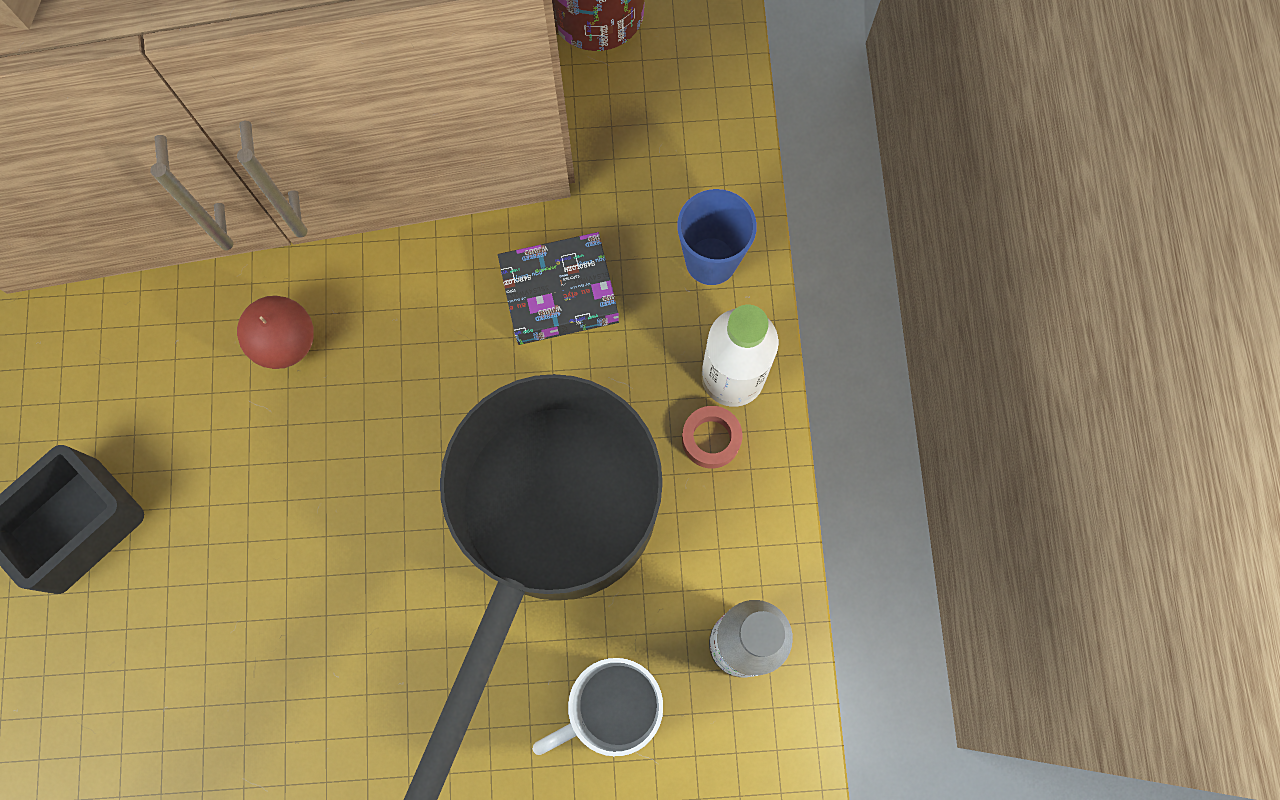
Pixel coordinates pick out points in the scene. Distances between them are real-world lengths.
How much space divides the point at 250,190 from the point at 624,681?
1.624 ft

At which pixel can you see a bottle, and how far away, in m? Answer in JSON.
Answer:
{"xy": [739, 355], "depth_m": 0.876}

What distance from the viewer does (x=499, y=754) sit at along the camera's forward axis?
920 millimetres

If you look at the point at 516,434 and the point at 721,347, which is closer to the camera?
the point at 721,347

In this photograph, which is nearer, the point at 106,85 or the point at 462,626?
the point at 106,85

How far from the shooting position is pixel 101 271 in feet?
3.297

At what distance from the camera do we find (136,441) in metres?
0.984

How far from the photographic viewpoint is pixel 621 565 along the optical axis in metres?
0.863

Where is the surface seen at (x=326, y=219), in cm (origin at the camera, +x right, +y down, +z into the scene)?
(-26.9, -15.5, 98.8)

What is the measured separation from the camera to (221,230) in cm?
90.3

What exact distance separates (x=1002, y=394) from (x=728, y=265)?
1.756 feet

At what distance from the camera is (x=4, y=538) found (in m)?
0.938

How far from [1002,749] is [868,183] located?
89.3cm

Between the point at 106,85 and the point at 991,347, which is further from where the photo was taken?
the point at 991,347

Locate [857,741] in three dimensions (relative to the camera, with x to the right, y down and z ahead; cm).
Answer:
(31.0, 48.7, 164.1)

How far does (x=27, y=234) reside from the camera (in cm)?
91.6

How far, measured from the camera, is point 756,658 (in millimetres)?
797

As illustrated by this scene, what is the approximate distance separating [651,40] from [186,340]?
50.2 cm
